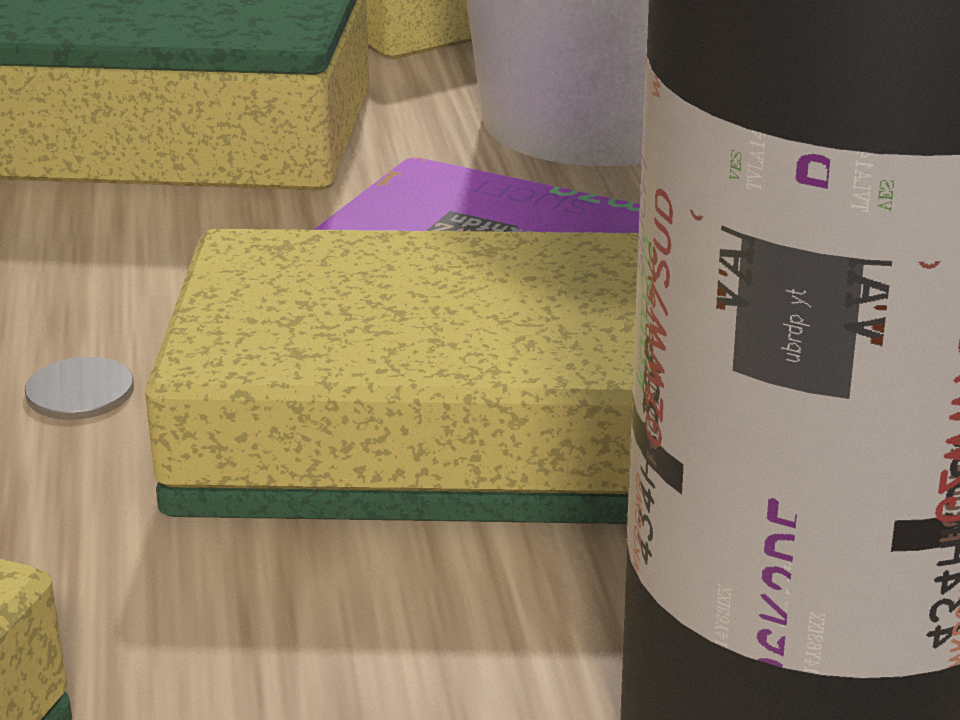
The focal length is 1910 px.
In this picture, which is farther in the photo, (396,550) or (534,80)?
(534,80)

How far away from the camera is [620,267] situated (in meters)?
0.377

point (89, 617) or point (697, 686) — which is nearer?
point (697, 686)

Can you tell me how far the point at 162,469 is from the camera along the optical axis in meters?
0.347

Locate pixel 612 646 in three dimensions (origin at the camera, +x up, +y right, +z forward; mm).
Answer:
(-48, 22, 320)

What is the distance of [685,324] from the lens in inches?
9.46

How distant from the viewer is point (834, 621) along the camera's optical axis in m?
0.247

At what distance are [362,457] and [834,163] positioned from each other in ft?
0.483

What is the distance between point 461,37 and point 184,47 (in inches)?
4.73

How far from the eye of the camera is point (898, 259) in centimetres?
22.0

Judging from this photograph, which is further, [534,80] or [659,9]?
[534,80]

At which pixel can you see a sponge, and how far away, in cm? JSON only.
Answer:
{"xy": [398, 377], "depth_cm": 34.1}

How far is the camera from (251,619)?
0.327m

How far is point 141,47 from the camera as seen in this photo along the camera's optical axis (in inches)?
18.03

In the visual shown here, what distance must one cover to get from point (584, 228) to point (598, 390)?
122 mm

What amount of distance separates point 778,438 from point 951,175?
0.041 m

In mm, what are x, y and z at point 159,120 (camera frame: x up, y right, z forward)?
(58, -78, 466)

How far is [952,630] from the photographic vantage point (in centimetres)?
25.0
